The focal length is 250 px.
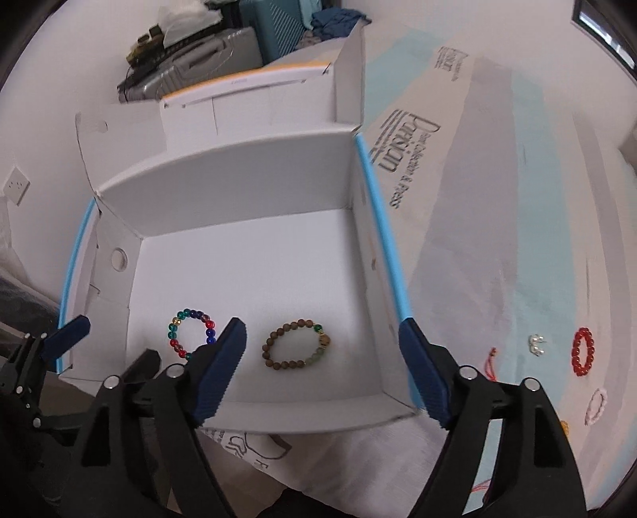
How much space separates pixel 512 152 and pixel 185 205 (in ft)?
1.99

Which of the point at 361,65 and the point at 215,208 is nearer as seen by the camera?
the point at 361,65

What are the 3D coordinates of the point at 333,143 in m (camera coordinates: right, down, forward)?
(0.008, -0.112, 0.219)

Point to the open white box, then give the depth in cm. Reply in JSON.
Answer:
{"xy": [239, 179], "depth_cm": 24.7}

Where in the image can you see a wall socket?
(15,185)

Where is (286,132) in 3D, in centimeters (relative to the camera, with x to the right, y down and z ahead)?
(-3.7, -12.1, 21.0)

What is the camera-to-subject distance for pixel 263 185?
26.0 cm

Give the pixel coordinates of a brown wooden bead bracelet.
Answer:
(297,346)

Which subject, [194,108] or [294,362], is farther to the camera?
[194,108]

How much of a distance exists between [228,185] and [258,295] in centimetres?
12.8

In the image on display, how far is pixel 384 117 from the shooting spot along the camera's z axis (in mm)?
412

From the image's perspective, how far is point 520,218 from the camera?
0.30m

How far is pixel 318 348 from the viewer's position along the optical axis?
0.24 meters

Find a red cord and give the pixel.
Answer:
(489,362)

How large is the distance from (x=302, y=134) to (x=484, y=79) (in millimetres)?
767

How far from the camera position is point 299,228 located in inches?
11.88

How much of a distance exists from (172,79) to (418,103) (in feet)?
2.04

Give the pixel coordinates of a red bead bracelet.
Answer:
[583,350]

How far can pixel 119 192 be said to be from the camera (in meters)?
0.22

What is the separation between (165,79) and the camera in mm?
398

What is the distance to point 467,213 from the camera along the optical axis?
1.003 ft

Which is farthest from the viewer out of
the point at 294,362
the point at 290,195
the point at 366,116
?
the point at 366,116
